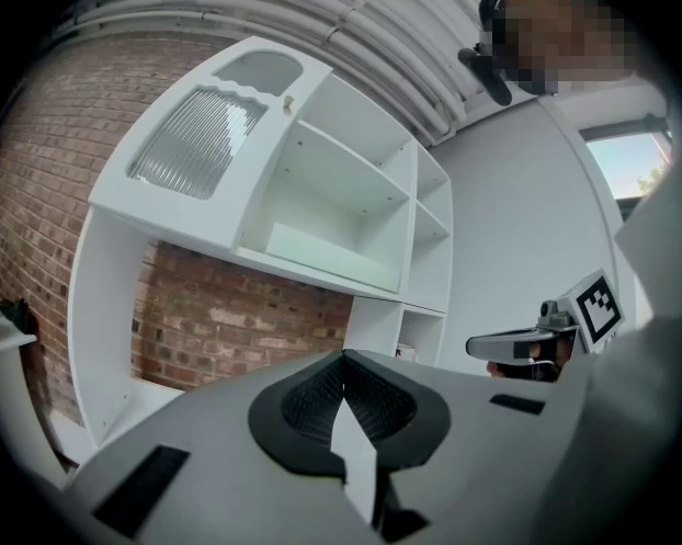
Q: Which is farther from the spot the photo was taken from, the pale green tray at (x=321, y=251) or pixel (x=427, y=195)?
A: Pixel (x=427, y=195) is farther.
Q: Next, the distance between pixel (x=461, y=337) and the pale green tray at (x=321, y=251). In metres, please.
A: I'd say 0.889 metres.
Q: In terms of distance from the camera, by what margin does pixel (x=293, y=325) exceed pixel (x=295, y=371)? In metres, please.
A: 0.520 metres.
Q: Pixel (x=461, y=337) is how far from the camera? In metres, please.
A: 0.738 metres, roughly.
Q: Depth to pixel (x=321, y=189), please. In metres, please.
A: Pixel (x=321, y=189) sits about 0.532 metres away.
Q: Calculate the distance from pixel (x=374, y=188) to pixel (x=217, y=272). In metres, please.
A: Around 0.565 metres.
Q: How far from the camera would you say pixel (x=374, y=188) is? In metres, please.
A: About 0.472 metres from the camera.
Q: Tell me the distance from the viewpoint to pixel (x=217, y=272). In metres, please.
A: It's roughly 0.465 metres from the lens.
